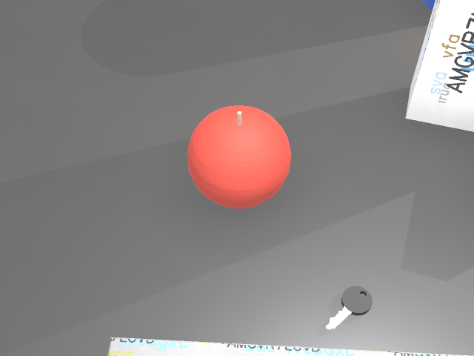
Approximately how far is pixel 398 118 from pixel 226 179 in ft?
0.552

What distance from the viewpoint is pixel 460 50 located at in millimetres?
437

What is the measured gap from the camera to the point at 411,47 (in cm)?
54.9

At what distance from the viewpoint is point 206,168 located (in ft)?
1.333

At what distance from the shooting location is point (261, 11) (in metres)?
0.579

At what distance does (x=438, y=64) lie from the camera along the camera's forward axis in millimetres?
451

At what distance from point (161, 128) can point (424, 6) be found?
0.269 m

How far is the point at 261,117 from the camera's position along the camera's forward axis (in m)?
0.416

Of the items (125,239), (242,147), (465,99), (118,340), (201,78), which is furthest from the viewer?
(201,78)

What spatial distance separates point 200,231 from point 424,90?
0.191m

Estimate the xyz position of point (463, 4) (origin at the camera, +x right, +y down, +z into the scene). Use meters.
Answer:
(0.142, -0.109, 0.411)

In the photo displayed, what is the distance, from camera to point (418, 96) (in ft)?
1.567

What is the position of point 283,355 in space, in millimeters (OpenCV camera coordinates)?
(22, 84, 308)

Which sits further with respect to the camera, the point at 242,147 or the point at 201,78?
the point at 201,78

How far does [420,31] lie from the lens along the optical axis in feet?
1.845

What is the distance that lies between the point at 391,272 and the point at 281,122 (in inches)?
5.72

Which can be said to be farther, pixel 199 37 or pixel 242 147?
pixel 199 37

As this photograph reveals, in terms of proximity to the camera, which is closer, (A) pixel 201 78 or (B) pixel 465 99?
(B) pixel 465 99

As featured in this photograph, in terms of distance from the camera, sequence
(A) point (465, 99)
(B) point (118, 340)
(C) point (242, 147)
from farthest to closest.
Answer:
(A) point (465, 99) → (C) point (242, 147) → (B) point (118, 340)

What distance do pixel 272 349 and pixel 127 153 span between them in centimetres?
21.5

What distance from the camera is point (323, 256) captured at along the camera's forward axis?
422mm

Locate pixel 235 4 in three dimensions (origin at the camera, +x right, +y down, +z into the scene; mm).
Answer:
(-1, -155, 585)

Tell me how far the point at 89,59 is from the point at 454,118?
0.292m
